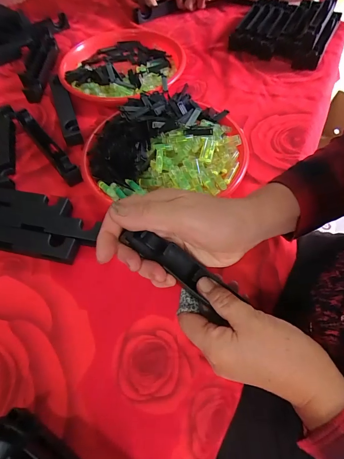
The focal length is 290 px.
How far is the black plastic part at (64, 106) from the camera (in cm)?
54.3
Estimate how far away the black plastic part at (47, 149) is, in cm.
49.2
